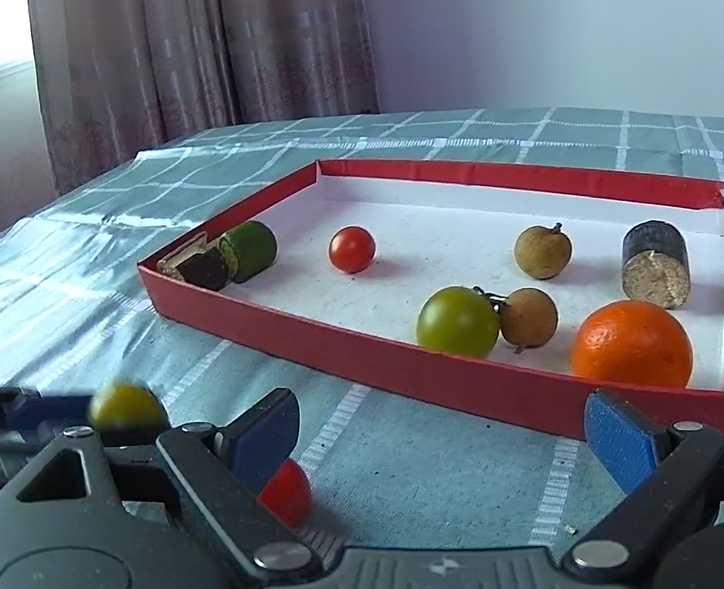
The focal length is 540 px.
Report the depth value at point (687, 516).

The depth of point (687, 516) is 2.5 inches.

Camera-to-brown longan seen at (528, 319) range?

The distance from the camera to the brown longan seen at (528, 319) comes out to 8.6 inches.

Tell me which of point (353, 443) and point (333, 25) sits nearer to the lens.

Between point (353, 443) and point (333, 25), the one closer to the camera is point (353, 443).

